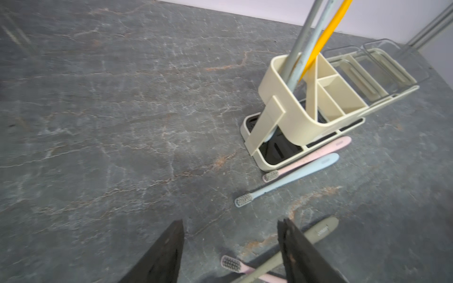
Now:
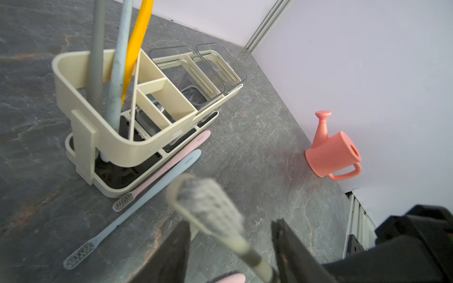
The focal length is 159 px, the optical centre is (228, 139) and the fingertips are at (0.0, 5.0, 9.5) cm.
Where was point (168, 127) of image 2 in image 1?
[342, 117]
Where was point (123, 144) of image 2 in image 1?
[309, 122]
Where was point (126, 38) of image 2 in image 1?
[315, 41]
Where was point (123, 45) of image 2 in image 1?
[310, 48]
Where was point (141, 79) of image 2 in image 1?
[319, 75]
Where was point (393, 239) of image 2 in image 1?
out of view
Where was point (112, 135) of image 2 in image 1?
[303, 115]
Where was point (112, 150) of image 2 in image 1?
[294, 127]
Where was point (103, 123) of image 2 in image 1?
[298, 105]
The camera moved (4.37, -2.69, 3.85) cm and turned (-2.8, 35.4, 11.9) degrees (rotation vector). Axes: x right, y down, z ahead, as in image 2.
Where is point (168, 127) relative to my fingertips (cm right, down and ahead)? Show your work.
Same point in image 1: (342, 117)
Lens distortion: small
Without the rotation = (342, 117) rotated by (2.8, -35.4, -11.9) degrees = (223, 104)
Shift in x = 223 - 168 = 55 px
Pixels from centre = 223 - 228 = -5 px
Depth = (focal length * move right - pixels from centre * move ahead) / shift = (159 * 4.37 - (-5) * 3.85) / 55 = (694.83 - (-19.25)) / 55 = 714.08 / 55 = 13.0 cm
Right of the camera = (x - centre x) * depth / focal length = (168 - 228) * 13.0 / 159 = -4.9 cm
Down from the camera = (y - centre y) * depth / focal length = (127 - 139) * 13.0 / 159 = -1.0 cm
Offset = (right, down, depth) - fingertips = (-4.9, -1.0, 13.0) - (0.0, 5.0, 9.5) = (-4.9, -6.0, 3.5) cm
Would the fingertips close on that exact spot? no
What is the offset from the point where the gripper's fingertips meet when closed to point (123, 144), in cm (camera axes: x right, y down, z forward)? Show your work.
Same point in image 1: (309, 122)
Lens distortion: small
Without the rotation = (309, 122) rotated by (2.8, -35.4, -11.9) degrees = (200, 111)
Shift in x = 200 - 123 = 77 px
Pixels from centre = 200 - 228 = -28 px
Depth = (focal length * move right - pixels from centre * move ahead) / shift = (159 * 4.37 - (-28) * 3.85) / 77 = (694.83 - (-107.8)) / 77 = 802.63 / 77 = 10.4 cm
Right of the camera = (x - centre x) * depth / focal length = (123 - 228) * 10.4 / 159 = -6.9 cm
Down from the camera = (y - centre y) * depth / focal length = (144 - 139) * 10.4 / 159 = 0.3 cm
Offset = (right, down, depth) - fingertips = (-6.9, 0.3, 10.4) - (0.0, 5.0, 9.5) = (-6.9, -4.7, 0.9) cm
Would the fingertips close on that exact spot? no
